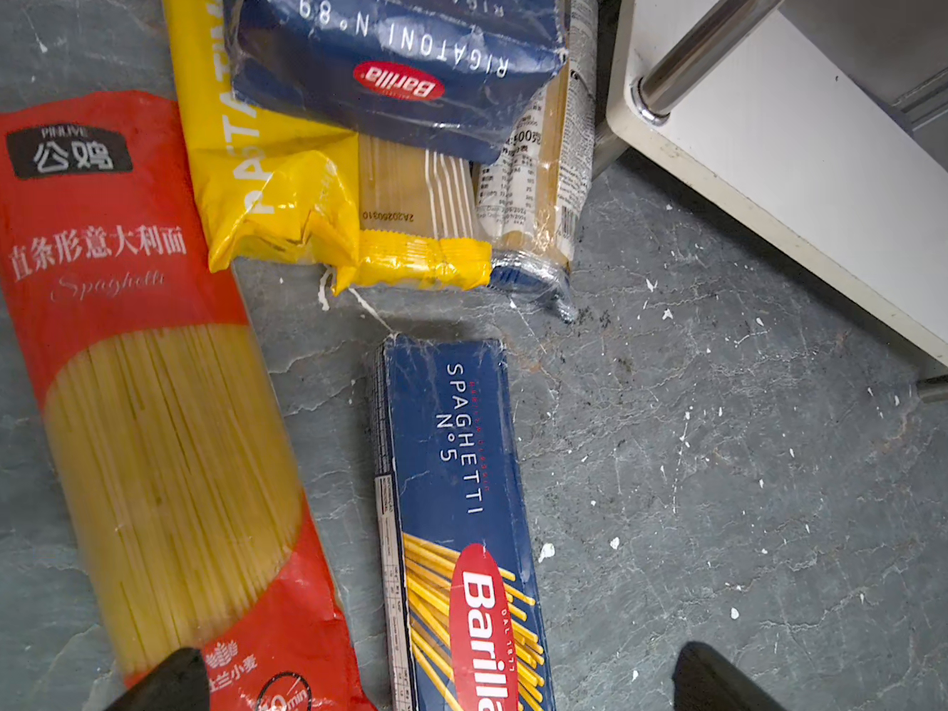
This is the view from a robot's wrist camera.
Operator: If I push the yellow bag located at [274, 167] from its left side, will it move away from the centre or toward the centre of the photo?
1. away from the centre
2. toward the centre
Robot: 2
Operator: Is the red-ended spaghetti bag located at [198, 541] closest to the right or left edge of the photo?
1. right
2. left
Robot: 2
